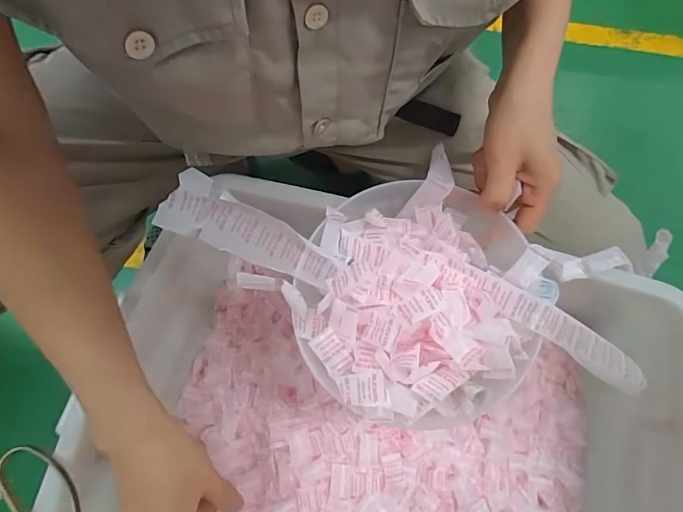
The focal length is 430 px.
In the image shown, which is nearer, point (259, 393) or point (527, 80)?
point (527, 80)

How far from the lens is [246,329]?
509 millimetres

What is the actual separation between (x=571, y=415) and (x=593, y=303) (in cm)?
14.5

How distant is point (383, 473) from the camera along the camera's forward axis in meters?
0.414

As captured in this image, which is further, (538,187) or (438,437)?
(438,437)

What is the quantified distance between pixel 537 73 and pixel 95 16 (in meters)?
0.283

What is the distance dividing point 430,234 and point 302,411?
224mm

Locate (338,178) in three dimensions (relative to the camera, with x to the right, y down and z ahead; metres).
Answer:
(-0.002, -0.131, 0.721)

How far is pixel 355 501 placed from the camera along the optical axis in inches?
16.25

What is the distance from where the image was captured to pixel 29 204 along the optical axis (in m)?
0.282

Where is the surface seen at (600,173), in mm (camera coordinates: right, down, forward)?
(292, -92, 455)

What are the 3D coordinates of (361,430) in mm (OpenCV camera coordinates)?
(21, 171, 421)

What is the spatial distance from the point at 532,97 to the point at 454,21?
87 mm

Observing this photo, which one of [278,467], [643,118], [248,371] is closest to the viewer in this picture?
[278,467]

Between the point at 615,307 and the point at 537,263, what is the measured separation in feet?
0.640

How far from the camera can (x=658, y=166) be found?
4.275ft

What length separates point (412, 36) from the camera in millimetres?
272

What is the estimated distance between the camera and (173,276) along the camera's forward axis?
0.414m

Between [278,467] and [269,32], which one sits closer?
[269,32]

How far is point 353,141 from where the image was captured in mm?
364

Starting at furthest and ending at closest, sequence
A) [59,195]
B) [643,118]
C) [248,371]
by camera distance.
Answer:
[643,118], [248,371], [59,195]

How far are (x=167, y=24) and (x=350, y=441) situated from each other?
373mm

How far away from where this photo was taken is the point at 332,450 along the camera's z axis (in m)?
0.422
